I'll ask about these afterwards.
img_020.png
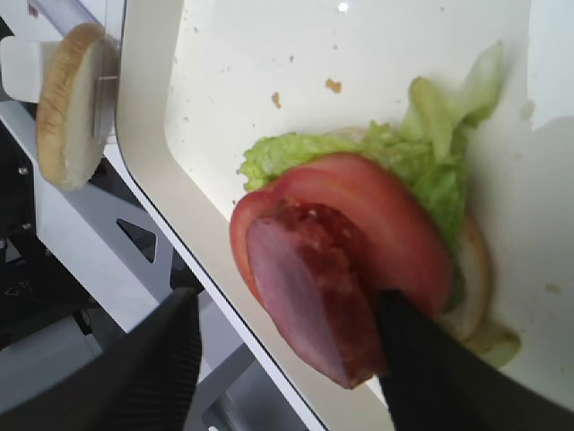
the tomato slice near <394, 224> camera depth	115 mm
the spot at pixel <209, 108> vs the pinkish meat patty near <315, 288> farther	the spot at pixel <209, 108>
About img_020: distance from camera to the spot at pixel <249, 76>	191 mm
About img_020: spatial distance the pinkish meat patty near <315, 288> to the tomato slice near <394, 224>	27 mm
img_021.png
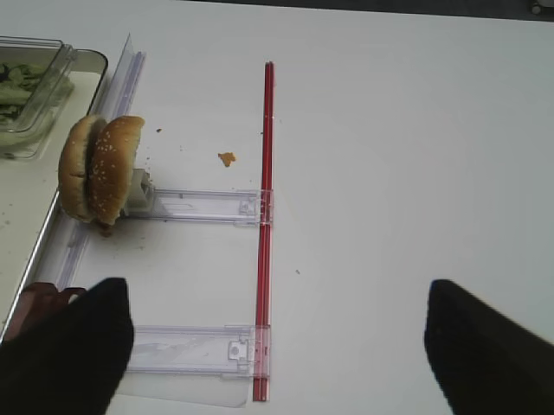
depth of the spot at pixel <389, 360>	332 mm
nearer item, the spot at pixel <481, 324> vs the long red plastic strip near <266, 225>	the spot at pixel <481, 324>
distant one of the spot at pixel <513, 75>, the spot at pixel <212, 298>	the spot at pixel <513, 75>
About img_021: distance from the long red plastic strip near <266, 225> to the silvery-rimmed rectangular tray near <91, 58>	300 mm
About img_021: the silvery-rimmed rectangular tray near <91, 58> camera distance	501 mm
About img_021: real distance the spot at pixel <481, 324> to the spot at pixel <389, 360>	265 mm
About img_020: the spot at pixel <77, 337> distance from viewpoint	3032 mm
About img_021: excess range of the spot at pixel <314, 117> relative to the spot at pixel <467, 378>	395 mm
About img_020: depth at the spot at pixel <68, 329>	3047 mm
